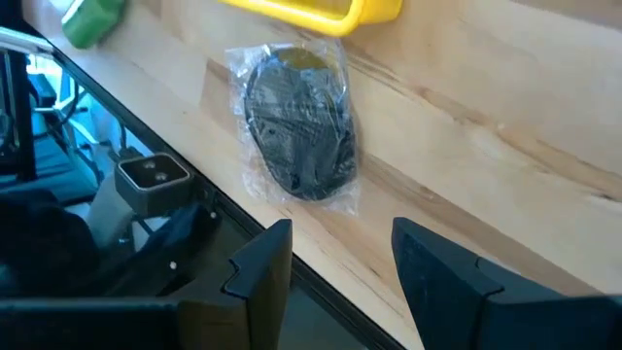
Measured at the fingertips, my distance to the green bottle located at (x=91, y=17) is 33.3 cm.
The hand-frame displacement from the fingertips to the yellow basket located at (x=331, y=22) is 0.5 cm to the left, 6.7 cm up and 2.9 cm forward.
